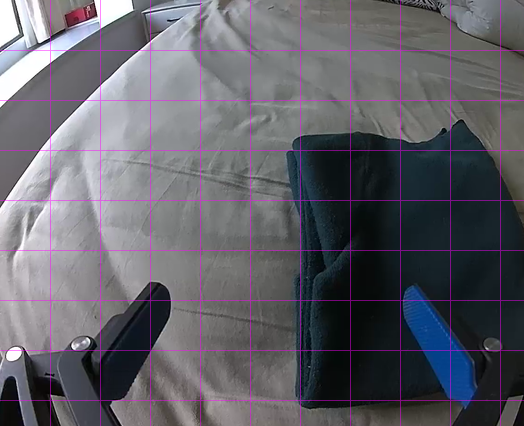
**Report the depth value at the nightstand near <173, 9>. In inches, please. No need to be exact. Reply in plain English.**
It's about 60 in away.

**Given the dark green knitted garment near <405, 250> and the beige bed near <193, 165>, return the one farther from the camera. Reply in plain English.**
The beige bed, it's more distant.

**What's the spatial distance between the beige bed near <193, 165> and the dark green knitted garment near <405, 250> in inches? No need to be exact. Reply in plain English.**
My estimate is 10 in.

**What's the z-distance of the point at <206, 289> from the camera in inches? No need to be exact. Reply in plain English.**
Approximately 9 in.

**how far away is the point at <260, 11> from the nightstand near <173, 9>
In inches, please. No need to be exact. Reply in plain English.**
Roughly 46 in in a straight line.

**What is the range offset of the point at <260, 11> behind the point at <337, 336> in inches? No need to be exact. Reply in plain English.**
My estimate is 25 in.

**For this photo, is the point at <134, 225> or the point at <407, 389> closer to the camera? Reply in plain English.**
The nearer one is the point at <407, 389>.

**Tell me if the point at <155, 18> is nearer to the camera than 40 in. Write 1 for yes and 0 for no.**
0

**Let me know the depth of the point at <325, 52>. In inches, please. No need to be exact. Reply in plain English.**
Its depth is about 22 in.

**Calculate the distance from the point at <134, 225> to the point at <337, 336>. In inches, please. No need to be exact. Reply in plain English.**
About 9 in, straight-line.

